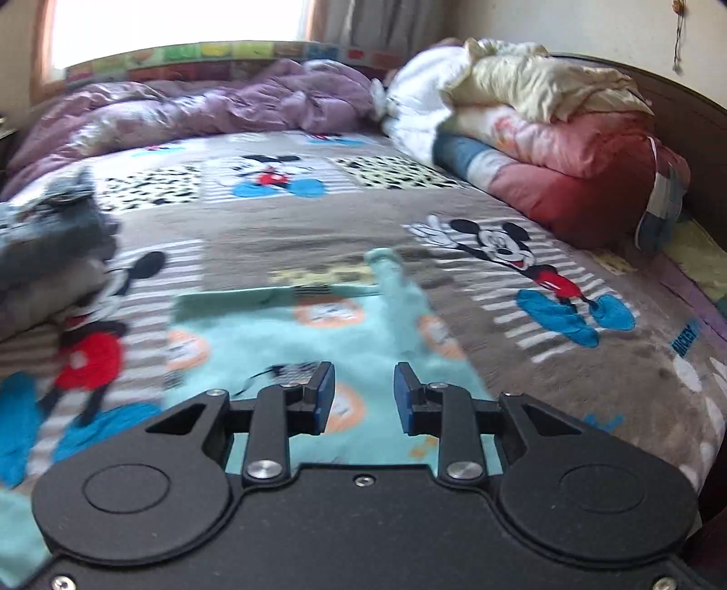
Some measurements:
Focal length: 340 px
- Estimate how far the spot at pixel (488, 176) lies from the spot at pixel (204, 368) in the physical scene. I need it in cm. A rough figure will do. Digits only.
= 71
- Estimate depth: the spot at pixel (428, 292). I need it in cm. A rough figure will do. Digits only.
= 38
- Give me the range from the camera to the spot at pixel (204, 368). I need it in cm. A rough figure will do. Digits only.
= 24
